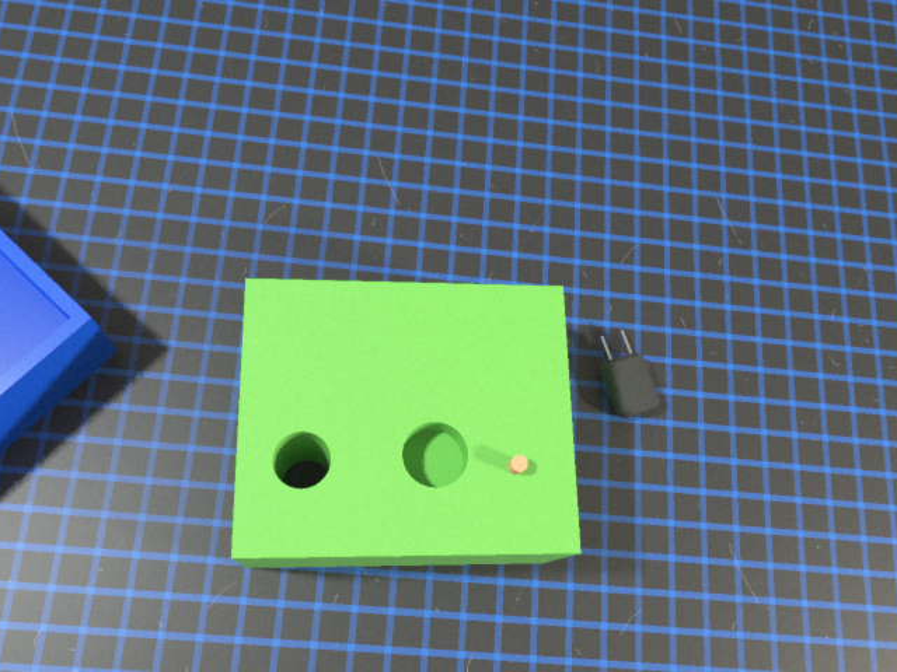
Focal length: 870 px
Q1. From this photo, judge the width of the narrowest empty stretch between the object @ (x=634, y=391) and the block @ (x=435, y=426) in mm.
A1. 38

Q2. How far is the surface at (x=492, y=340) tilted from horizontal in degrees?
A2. 0

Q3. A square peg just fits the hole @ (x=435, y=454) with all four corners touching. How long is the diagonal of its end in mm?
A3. 30

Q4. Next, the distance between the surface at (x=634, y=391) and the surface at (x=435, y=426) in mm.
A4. 132

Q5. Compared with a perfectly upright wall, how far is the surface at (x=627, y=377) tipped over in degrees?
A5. 88

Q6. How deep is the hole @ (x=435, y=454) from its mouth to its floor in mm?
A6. 18

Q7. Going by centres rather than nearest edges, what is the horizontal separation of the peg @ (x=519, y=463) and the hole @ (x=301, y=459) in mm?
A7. 97

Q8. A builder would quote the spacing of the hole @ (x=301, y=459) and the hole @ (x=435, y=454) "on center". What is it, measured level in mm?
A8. 60

